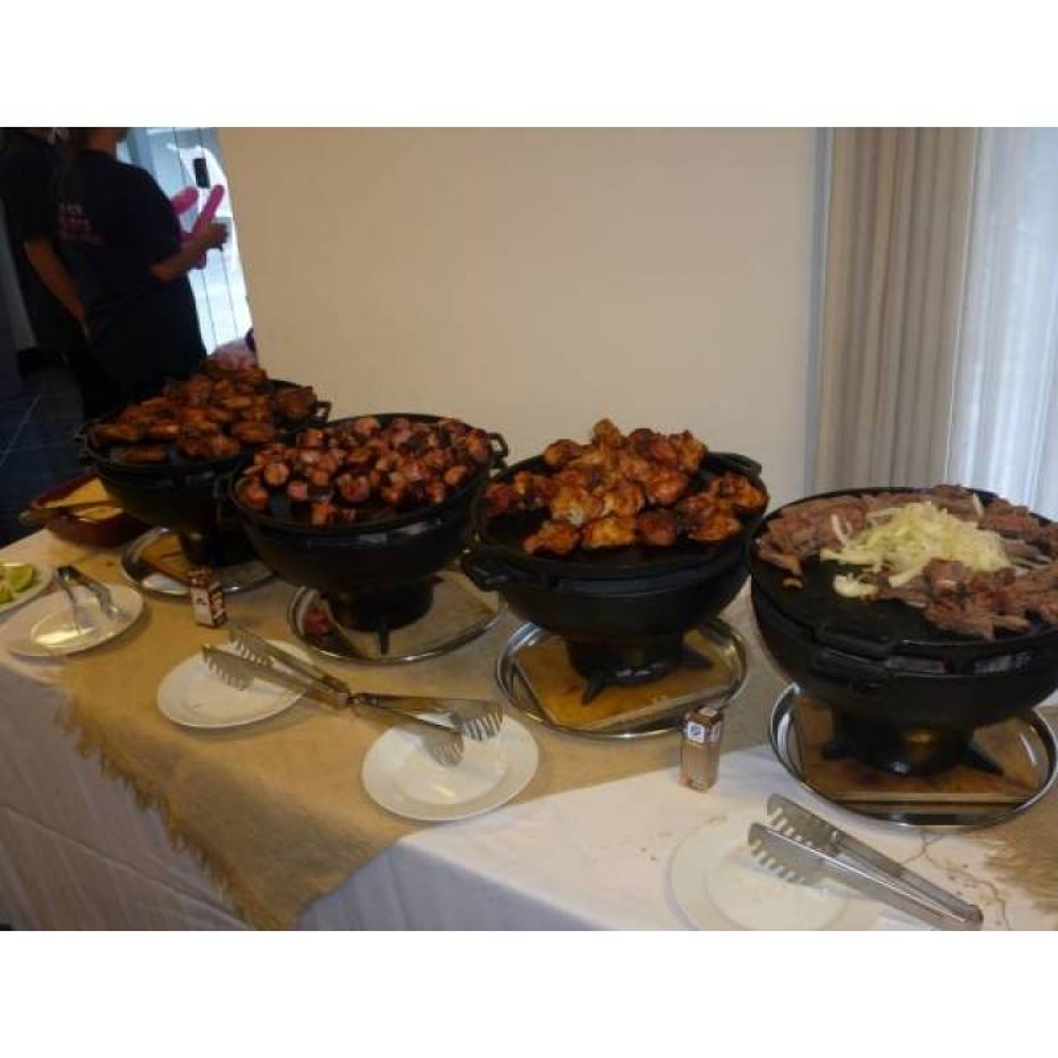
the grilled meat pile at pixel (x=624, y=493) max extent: 0.34 metres
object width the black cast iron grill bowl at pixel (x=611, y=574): 0.31 metres
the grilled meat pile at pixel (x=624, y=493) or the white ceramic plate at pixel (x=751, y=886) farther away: the grilled meat pile
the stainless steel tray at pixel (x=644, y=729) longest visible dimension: 0.31 metres
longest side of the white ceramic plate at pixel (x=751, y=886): 0.22 metres
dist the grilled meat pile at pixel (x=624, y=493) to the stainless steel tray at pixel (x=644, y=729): 0.29 metres
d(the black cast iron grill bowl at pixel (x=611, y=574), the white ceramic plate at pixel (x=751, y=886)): 0.37 metres
